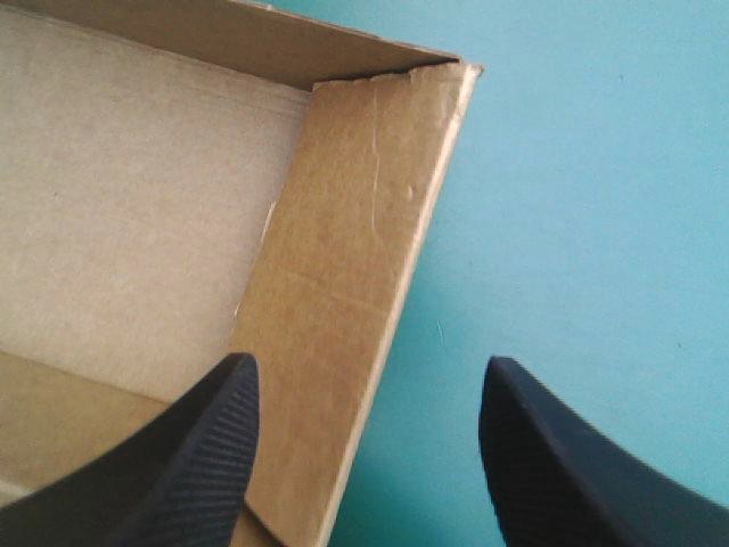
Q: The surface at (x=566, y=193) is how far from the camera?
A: 28.6 cm.
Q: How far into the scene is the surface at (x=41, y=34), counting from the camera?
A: 30.1 cm.
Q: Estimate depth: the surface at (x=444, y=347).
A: 28.6 cm.
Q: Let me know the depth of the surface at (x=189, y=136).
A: 29.4 cm.
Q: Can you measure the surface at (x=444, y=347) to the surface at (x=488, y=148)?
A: 10.4 cm.
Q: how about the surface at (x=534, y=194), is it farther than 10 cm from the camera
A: Yes.
